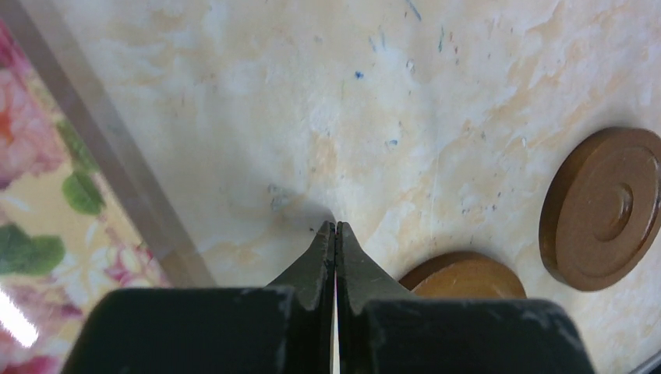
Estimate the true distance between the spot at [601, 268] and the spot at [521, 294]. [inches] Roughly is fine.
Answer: approx. 3 in
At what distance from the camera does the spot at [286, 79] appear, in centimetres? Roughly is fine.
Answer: approx. 13 cm
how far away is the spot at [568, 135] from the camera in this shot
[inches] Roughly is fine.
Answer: approx. 8 in
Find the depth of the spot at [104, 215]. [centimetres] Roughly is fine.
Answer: approx. 12 cm
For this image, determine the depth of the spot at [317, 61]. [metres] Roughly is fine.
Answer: approx. 0.14 m
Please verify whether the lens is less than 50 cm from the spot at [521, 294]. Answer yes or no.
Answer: yes
